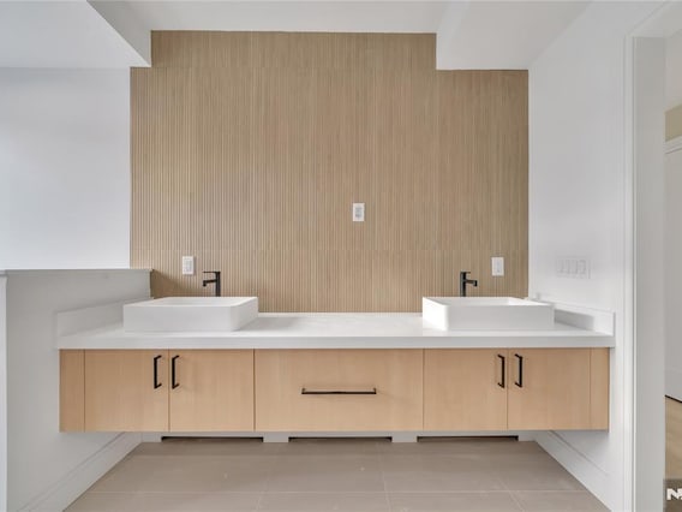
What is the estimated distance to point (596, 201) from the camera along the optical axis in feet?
5.26

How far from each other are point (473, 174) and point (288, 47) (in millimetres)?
1377

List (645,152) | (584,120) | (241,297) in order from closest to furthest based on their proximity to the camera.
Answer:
1. (645,152)
2. (584,120)
3. (241,297)

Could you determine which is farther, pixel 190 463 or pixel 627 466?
pixel 190 463

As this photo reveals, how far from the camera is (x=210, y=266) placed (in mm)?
2229

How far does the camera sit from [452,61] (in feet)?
6.91

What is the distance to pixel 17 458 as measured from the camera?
1380mm

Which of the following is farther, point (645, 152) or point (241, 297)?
point (241, 297)

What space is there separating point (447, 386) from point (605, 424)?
2.34 feet

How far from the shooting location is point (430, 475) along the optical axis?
1.79 m

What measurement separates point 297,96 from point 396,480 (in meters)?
2.20

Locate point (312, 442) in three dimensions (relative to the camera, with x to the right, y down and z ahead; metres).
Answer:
(-0.16, 1.11, 2.13)

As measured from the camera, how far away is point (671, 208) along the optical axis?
111 inches

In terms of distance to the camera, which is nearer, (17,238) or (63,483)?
(63,483)

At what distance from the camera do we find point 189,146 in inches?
87.7

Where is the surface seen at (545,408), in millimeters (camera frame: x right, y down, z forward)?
(855, 634, 1456)

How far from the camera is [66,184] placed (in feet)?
7.37

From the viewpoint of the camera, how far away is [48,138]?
2248 millimetres

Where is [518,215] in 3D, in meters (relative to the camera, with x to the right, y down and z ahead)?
(1.11, -0.25, 2.19)

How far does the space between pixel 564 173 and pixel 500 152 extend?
1.48ft

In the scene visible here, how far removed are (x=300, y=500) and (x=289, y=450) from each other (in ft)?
1.44

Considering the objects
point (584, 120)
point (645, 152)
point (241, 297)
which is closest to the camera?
point (645, 152)

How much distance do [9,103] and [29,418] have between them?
1941mm
